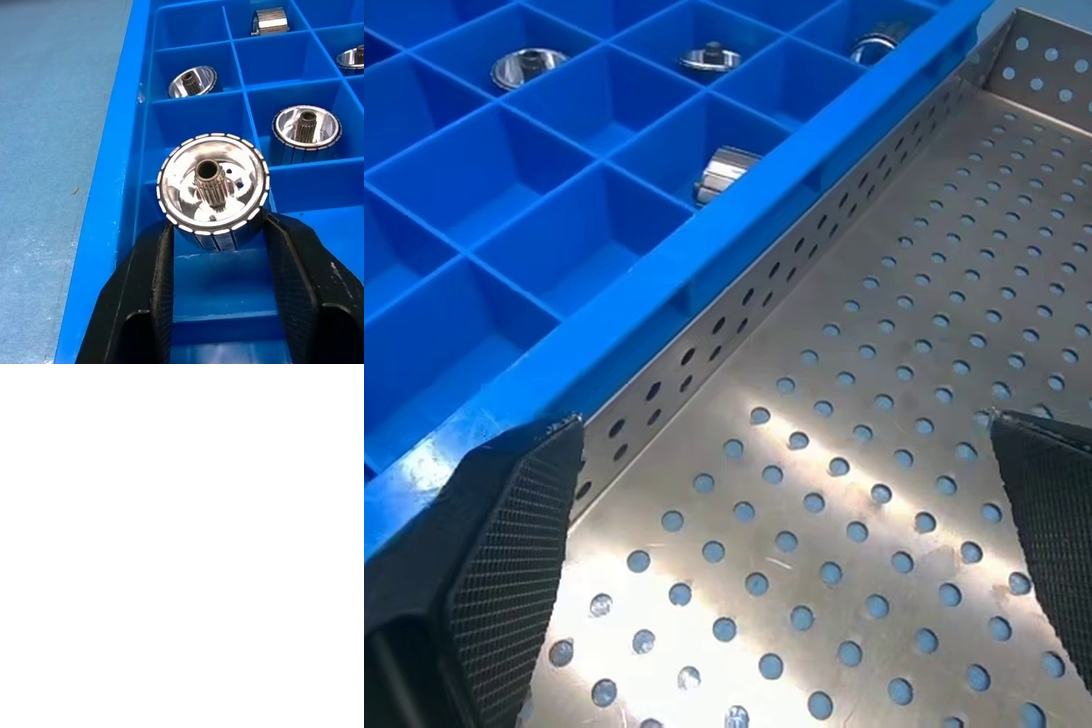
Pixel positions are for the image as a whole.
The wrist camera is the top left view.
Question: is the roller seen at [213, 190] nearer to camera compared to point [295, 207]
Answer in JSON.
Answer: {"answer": true}

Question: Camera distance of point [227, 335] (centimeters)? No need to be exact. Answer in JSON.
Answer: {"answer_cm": 9}

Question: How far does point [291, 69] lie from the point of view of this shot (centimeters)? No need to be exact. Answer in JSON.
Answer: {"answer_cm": 19}

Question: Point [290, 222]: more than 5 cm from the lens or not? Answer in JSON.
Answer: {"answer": true}

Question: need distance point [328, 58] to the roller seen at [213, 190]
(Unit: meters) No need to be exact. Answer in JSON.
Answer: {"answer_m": 0.12}

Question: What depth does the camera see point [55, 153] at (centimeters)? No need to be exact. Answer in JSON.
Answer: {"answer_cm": 20}

